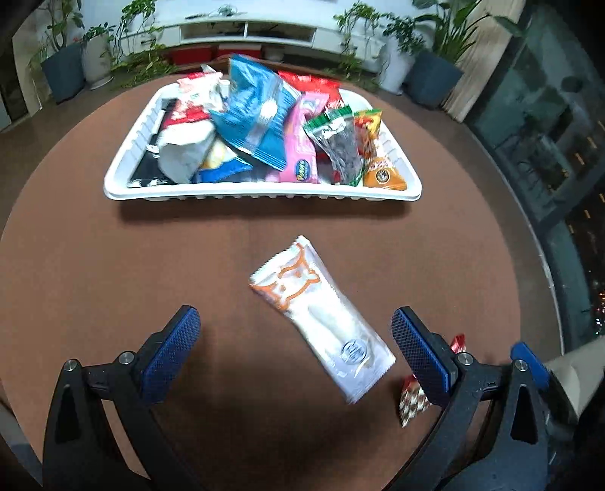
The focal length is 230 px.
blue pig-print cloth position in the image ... Can't see any blue pig-print cloth.
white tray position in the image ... 261,189
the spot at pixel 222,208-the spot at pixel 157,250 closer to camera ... The spot at pixel 157,250.
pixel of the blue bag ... 253,113
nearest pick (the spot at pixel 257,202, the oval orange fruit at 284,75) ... Not in frame.
